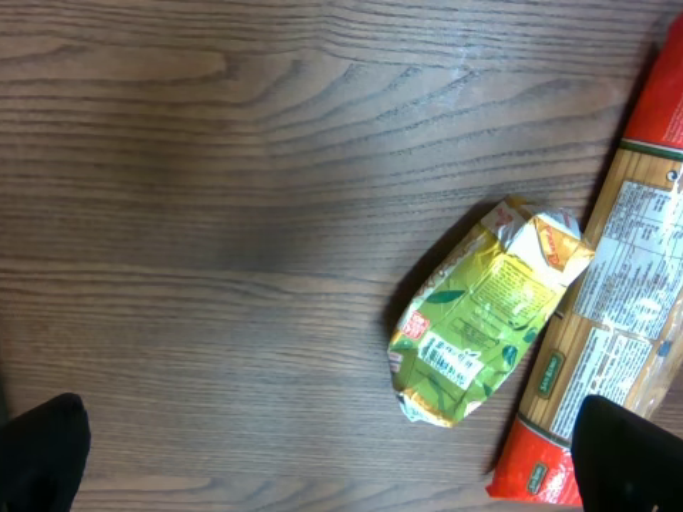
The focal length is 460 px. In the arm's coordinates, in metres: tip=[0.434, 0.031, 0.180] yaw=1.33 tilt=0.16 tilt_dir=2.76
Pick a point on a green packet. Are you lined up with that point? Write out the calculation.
Green packet: pixel (484, 303)
Going straight down, the gripper lands at: (316, 220)
Offset right in the picture ≈ 0.089 m
Offset up in the picture ≈ -0.034 m
Picture right, in the arm's axes = (cos(yaw), sin(yaw)) = (cos(1.33), sin(1.33)) = (0.238, 0.971)
Picture up, in the arm's axes = (-sin(yaw), cos(yaw)) = (-0.971, 0.238)
Move = offset right × picture right + offset up × picture up = 0.089 × (0.238, 0.971) + (-0.034) × (-0.971, 0.238) = (0.054, 0.078) m
New position = tip + move = (0.434, 0.031) + (0.054, 0.078) = (0.488, 0.109) m
Length of the move = √(0.054² + 0.078²) = 0.095 m
Lined up (within 0.02 m)? 0.095 ≥ 0.02, so no
